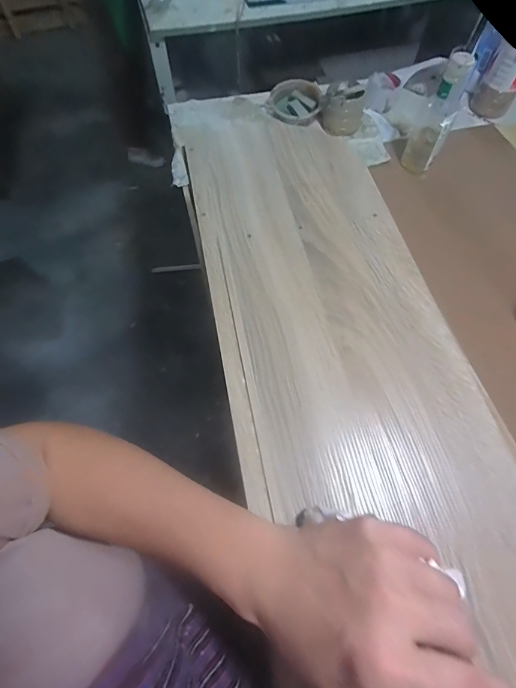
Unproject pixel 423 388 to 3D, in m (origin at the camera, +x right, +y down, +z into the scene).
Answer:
(0.159, 0.042, 0.334)

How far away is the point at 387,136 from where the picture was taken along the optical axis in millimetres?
829

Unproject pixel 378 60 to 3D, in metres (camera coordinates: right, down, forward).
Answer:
(0.600, -1.406, 1.723)

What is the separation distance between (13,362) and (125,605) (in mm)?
1649

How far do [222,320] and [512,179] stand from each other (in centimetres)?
74.0

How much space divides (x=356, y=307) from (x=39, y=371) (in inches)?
62.40

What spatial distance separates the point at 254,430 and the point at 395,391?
139mm

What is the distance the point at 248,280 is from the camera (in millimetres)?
392

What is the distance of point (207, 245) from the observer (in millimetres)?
412

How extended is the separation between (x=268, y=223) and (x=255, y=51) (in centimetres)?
114.5

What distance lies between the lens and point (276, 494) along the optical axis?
0.964 feet

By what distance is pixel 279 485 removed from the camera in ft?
0.975

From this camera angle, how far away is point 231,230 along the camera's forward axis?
423 millimetres

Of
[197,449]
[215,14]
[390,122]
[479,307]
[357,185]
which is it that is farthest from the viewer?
[197,449]

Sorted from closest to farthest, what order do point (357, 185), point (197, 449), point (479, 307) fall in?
point (357, 185) < point (479, 307) < point (197, 449)

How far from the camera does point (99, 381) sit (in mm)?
1558

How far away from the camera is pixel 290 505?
0.944 feet

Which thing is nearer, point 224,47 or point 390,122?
point 390,122

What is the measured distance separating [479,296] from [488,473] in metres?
0.543

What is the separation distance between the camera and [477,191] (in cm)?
72.2

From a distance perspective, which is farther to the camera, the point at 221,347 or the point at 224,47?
the point at 224,47

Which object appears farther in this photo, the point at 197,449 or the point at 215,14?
the point at 197,449

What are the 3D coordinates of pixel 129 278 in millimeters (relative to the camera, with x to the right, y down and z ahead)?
(-660, -334, 1782)
